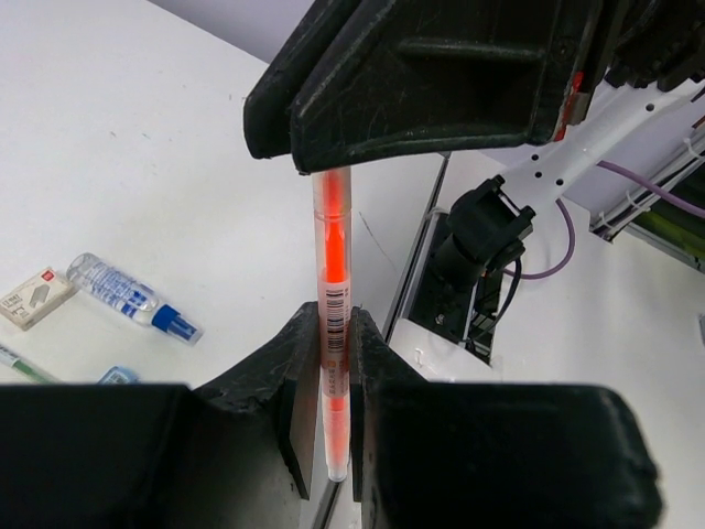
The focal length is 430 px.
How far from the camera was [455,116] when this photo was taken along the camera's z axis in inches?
4.66

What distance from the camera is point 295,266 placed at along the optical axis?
20.01 inches

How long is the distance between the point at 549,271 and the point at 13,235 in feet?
2.17

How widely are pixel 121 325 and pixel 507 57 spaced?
404mm

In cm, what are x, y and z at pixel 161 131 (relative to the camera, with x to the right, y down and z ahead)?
(-24.6, -17.6, 55.4)

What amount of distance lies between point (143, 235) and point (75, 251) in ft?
0.22

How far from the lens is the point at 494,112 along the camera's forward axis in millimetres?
125

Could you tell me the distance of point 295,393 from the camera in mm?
88

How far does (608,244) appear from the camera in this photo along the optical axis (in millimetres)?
750

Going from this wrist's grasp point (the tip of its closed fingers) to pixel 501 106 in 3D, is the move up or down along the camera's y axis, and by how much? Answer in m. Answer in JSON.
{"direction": "up", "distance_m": 0.064}

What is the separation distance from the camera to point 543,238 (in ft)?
2.27

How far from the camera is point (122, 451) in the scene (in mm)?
31

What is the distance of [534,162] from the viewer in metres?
0.44

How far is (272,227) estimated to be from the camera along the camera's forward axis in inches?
20.81

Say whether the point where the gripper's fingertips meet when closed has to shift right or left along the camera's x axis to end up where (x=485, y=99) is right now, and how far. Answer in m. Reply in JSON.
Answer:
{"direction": "right", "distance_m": 0.044}

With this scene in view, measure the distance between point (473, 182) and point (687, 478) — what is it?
19.18 inches

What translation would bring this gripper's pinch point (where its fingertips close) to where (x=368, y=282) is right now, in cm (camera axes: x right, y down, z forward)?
(2.6, 0.1, 38.1)

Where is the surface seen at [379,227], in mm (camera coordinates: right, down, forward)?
(37, -56, 589)

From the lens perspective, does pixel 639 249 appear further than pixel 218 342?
Yes

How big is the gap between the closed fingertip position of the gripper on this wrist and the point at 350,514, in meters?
0.30

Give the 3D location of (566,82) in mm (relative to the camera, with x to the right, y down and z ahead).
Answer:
(60, -52, 120)

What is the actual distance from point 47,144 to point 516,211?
1.728ft

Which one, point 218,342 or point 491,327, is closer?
point 218,342

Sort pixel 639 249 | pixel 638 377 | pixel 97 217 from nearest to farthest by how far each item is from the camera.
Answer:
pixel 97 217, pixel 638 377, pixel 639 249

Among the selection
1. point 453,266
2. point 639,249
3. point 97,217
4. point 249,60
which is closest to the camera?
point 97,217

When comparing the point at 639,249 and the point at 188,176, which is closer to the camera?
the point at 188,176

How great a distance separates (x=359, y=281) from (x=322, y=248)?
1.347ft
